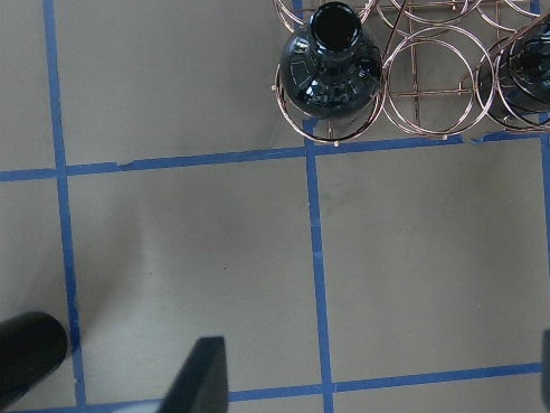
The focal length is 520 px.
Q1. Find the left/right offset of the bottle at column 331, row 63 relative to the tips of the gripper. Tell me briefly.
A1. It's 19 mm left.

Q2. Along the viewing direction, how far away is the bottle at column 331, row 63? Tell me briefly.
A2. Its depth is about 287 mm.

